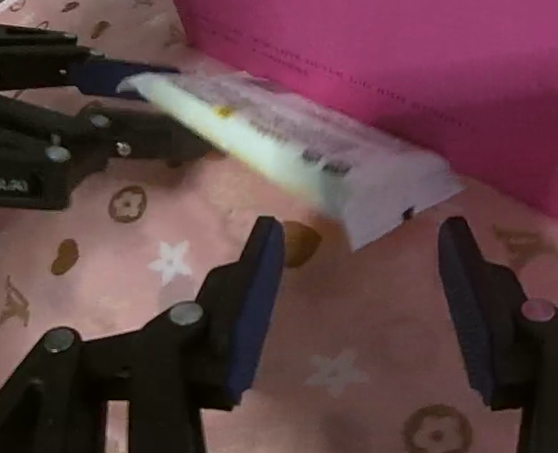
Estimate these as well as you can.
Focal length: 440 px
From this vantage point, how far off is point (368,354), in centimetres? About 14.4 centimetres.
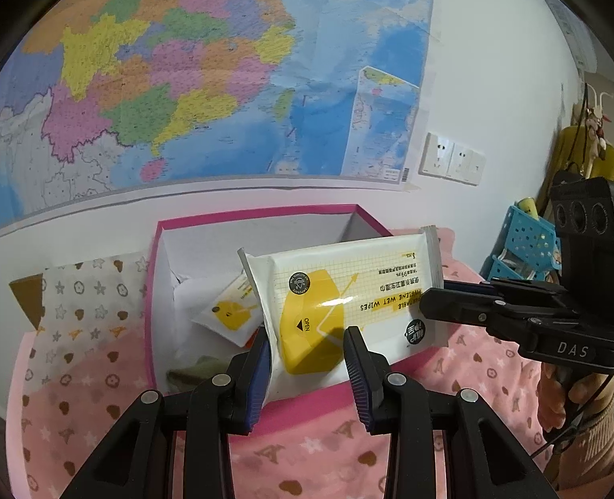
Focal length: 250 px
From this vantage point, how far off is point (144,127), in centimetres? About 22.4 centimetres.
